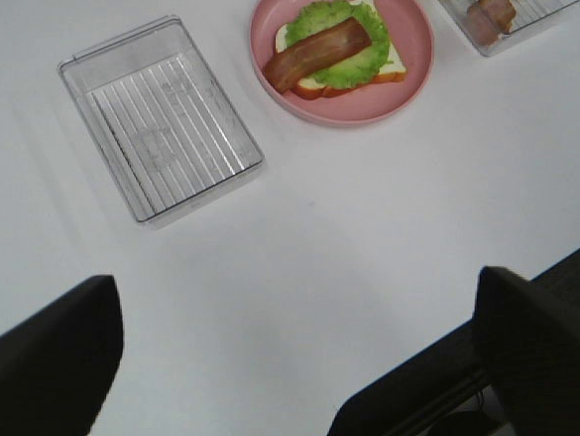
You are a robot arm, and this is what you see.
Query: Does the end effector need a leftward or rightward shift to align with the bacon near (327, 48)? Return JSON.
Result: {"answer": "right"}
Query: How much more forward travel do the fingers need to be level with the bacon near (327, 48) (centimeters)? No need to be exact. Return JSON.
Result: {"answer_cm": 44}
